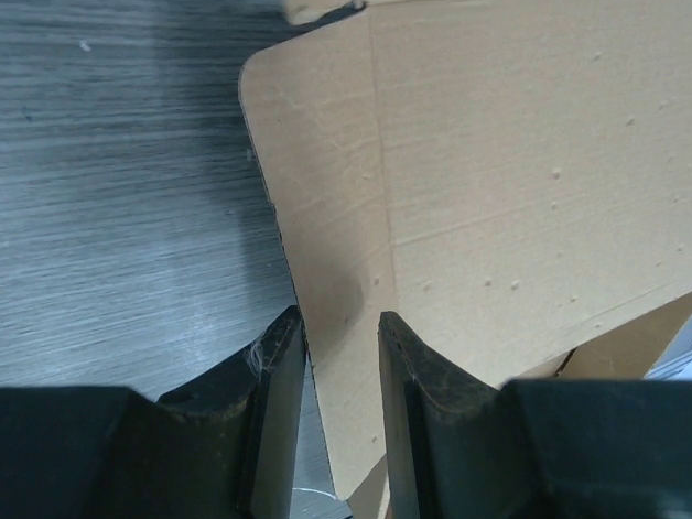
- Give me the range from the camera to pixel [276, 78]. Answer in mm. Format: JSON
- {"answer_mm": 127}
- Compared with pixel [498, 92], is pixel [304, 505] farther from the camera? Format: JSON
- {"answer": true}
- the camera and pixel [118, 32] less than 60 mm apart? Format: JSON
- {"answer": false}
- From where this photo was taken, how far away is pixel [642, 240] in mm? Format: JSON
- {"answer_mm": 236}
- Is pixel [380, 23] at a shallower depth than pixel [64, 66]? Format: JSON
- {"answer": false}
